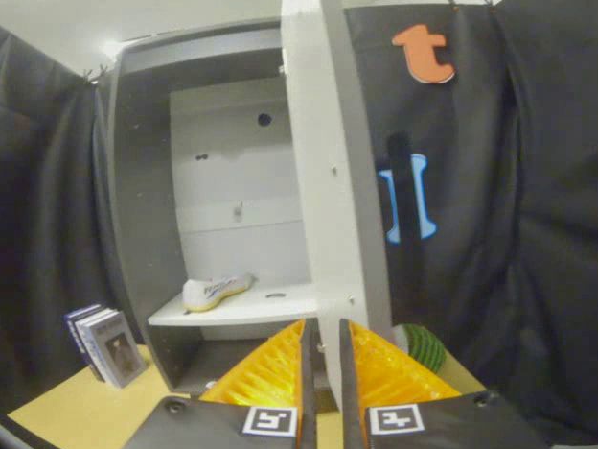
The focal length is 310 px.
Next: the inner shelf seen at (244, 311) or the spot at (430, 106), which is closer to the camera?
inner shelf seen at (244, 311)
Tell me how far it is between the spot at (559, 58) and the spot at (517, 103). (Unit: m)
0.256
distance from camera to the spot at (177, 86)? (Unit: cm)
70.4
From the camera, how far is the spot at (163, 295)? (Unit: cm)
63.3
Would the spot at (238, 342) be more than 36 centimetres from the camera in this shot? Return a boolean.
True
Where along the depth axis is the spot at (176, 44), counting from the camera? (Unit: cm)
49.5
